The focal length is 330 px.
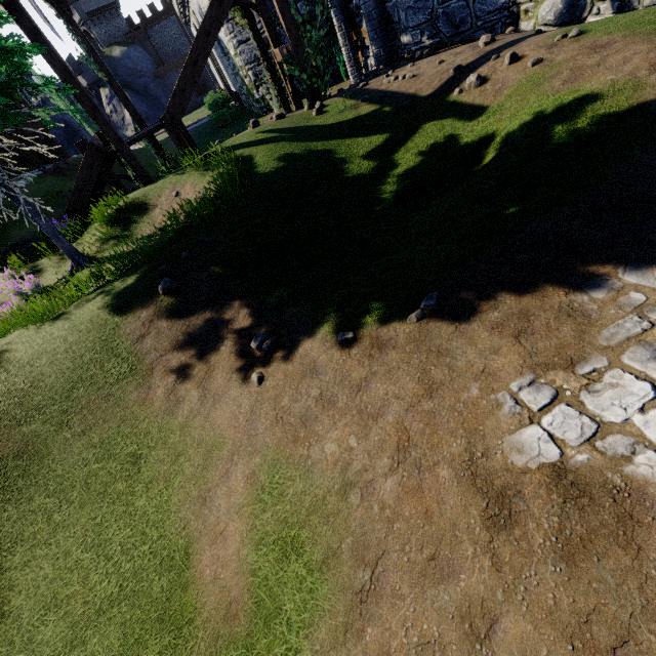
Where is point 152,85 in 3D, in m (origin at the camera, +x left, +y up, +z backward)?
(25.16, 34.69, -46.94)

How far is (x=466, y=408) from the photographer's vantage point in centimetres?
269

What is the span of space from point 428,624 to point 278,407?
2.21 metres

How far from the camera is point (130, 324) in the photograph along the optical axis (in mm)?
5477

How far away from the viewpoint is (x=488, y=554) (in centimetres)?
207

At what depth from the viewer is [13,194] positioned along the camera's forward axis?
7.36 metres

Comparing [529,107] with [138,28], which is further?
[138,28]

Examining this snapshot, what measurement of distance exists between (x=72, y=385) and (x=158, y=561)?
10.5ft

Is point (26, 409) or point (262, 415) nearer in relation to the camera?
point (262, 415)

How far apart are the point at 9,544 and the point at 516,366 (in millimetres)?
5799

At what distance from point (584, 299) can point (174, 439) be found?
4632mm

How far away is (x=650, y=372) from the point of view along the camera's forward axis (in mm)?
2332

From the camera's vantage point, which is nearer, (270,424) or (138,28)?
(270,424)

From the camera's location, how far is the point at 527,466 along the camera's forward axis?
227cm

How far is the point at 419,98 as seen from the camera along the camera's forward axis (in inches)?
288

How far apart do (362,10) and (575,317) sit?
13.4m

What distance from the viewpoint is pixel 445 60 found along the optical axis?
7957mm

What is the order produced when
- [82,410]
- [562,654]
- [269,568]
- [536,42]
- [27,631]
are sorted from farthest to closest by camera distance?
[536,42]
[82,410]
[27,631]
[269,568]
[562,654]

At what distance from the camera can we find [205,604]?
2713mm

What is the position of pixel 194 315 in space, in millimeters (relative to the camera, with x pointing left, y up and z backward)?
(2187, 210, -5363)

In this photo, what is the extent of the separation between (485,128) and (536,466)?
19.4ft

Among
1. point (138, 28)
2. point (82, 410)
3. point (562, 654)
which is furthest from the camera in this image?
point (138, 28)

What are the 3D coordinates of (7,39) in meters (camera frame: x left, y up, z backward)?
(29.97, 27.00, -30.69)
